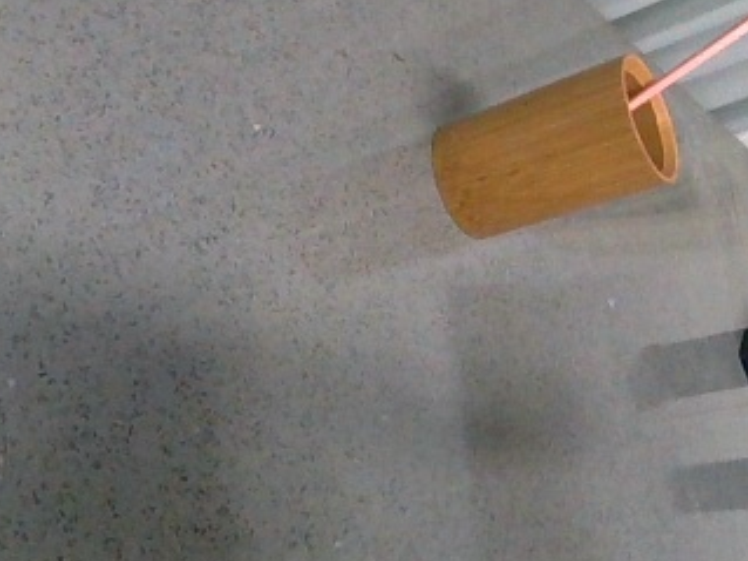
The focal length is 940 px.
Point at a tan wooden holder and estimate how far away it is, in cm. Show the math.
Location: (563, 149)
Opposite edges: (444, 198), (667, 111)
Size in pixels = √((667 − 444)² + (198 − 111)²) = 239 px
Real size ≈ 14.2 cm
Depth = focal length × real size ÷ size in pixels = 940 × 14.2 ÷ 239 = 55.8 cm
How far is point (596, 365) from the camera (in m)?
0.709
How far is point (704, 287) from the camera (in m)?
1.009
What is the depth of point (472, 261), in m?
0.598
